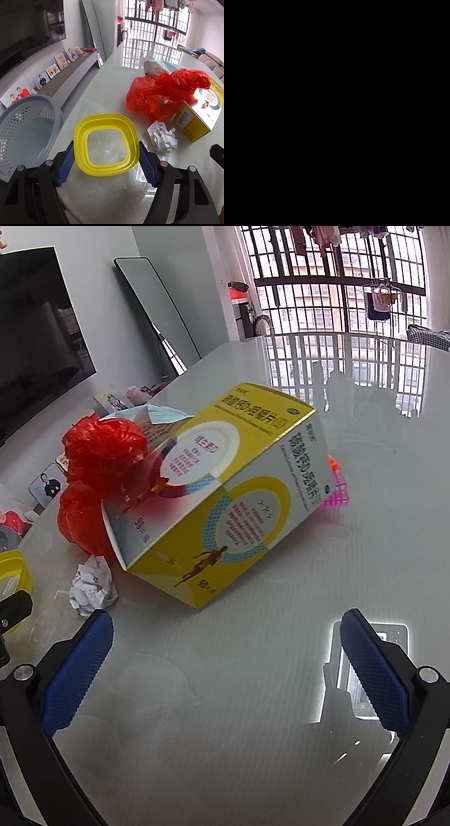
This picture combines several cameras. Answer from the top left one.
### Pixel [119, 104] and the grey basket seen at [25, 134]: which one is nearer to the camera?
Pixel [119, 104].

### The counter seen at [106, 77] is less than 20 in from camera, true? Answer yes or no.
Yes.

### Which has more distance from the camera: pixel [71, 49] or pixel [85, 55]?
Pixel [85, 55].

